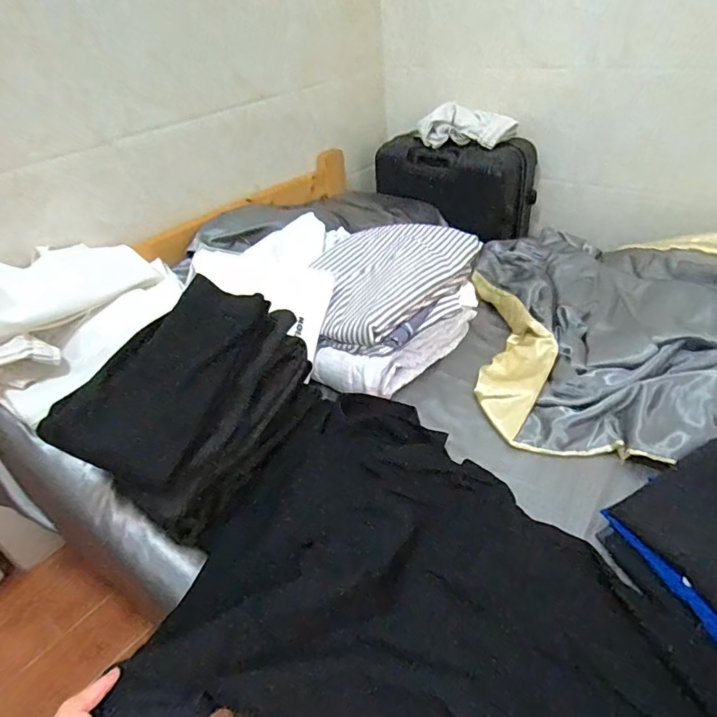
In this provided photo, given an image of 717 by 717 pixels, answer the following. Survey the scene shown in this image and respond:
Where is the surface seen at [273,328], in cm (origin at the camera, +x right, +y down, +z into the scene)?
(-13.1, -4.6, 77.1)

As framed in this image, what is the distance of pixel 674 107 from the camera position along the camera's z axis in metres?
1.372

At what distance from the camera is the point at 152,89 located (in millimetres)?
1245

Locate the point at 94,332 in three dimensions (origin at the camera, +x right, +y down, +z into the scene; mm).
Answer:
(-545, -53, 1037)

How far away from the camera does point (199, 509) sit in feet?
2.375

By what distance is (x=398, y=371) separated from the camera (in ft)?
3.041

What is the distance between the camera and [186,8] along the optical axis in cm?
121.7

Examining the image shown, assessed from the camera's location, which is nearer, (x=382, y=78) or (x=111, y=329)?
(x=111, y=329)

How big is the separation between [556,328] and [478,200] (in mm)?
638

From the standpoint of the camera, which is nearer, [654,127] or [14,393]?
[14,393]

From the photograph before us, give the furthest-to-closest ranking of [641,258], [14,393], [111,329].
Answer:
1. [641,258]
2. [111,329]
3. [14,393]

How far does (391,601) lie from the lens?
60.2 cm

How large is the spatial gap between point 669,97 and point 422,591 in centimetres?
146.8

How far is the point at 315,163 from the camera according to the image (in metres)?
1.718

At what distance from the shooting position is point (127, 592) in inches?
48.49

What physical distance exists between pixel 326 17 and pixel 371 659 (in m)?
1.688

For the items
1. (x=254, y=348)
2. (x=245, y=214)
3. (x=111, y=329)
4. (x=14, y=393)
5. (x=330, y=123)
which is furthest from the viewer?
(x=330, y=123)

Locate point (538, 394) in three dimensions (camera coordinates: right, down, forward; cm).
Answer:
(31.4, 6.2, 87.6)

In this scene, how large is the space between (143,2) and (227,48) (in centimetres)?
25.5

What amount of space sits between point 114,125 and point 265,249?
19.34 inches

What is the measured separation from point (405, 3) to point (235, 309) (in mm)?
1441

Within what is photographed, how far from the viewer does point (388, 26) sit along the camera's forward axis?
170.9 centimetres

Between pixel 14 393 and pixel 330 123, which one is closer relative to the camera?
pixel 14 393
